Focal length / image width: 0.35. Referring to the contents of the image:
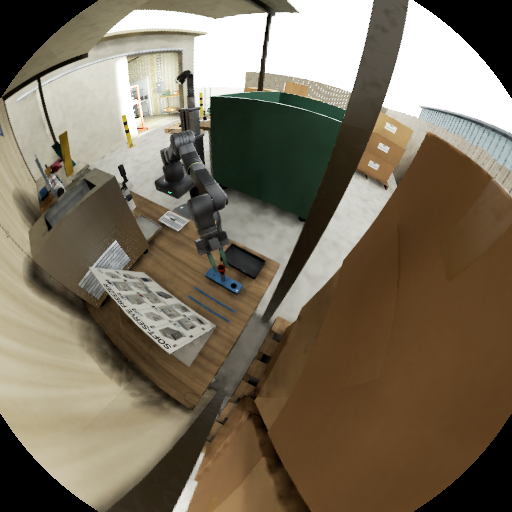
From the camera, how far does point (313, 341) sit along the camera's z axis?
423 millimetres

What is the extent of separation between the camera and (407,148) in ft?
9.17

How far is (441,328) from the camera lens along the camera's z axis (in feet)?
0.26

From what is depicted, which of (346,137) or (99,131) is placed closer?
(346,137)

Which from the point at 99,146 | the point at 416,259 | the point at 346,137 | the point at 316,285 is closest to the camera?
the point at 416,259

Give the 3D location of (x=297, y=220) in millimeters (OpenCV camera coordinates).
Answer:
(480, -411, 2031)

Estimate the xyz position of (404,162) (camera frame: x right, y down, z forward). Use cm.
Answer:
(357.6, -225.2, 290.2)

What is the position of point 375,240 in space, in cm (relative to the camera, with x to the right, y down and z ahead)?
(24.8, -3.2, 31.8)

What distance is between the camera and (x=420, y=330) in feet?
0.34

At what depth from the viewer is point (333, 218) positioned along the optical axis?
2.13 meters

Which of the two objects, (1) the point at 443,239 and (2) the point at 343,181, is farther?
(2) the point at 343,181

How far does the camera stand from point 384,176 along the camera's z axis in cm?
276.5

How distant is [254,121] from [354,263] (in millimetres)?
1552

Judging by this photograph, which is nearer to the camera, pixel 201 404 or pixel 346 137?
pixel 346 137

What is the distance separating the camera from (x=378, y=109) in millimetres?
189

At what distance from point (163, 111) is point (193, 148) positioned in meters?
8.03

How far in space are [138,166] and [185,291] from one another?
320.9 centimetres

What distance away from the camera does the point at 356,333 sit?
22.4cm

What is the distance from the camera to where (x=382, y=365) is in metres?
0.13

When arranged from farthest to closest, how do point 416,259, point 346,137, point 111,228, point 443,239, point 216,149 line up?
1. point 216,149
2. point 111,228
3. point 346,137
4. point 416,259
5. point 443,239

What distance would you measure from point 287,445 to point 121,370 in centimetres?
57.6

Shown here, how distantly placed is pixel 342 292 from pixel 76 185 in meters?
0.99

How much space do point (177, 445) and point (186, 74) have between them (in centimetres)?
154.0
